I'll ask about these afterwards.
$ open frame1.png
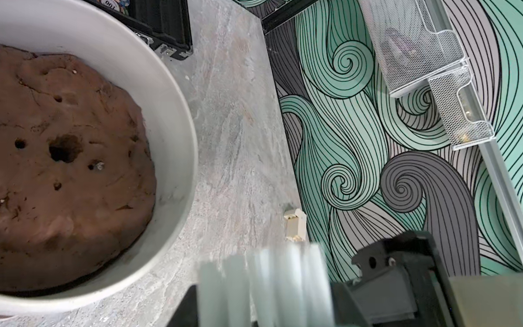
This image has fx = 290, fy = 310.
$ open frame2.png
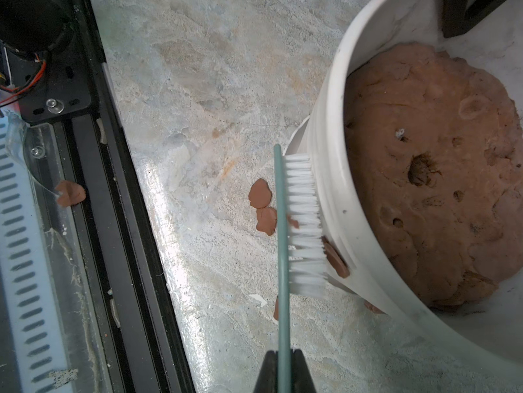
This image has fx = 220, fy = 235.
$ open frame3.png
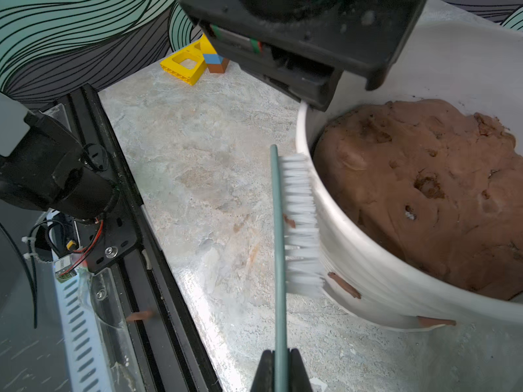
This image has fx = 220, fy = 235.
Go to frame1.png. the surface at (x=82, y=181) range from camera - 24.8cm
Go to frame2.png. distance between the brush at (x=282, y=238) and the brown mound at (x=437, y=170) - 10.7cm
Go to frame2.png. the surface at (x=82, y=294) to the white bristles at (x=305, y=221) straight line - 25.8cm
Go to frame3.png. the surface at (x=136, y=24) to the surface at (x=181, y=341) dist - 55.4cm
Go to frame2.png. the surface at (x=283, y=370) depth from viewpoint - 6.9cm
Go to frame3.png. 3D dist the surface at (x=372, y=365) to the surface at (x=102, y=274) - 33.6cm
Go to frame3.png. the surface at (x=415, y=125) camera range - 17.0cm
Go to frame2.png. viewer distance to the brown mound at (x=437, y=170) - 12.4cm
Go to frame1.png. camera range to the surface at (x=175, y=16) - 51.0cm
